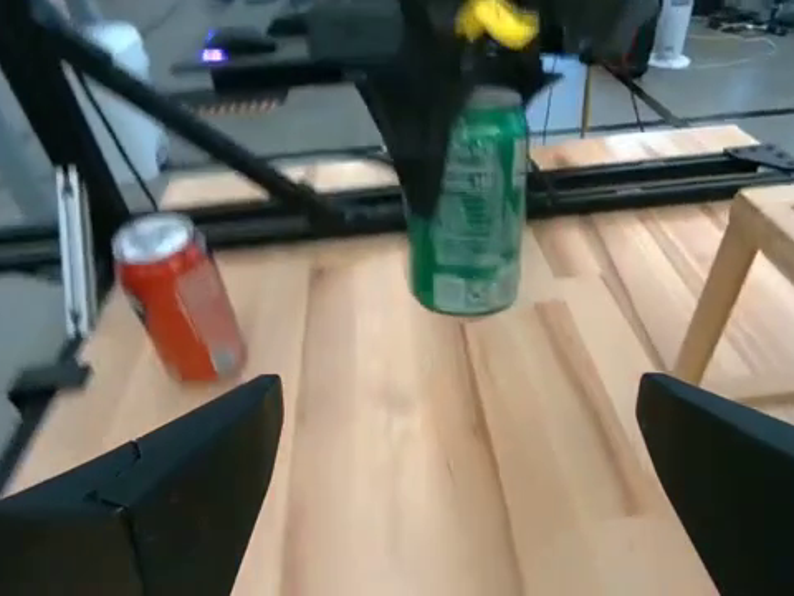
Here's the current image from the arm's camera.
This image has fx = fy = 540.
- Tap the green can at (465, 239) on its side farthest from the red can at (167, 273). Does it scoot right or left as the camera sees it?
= left
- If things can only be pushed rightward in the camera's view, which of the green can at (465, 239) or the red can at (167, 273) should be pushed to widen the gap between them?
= the green can
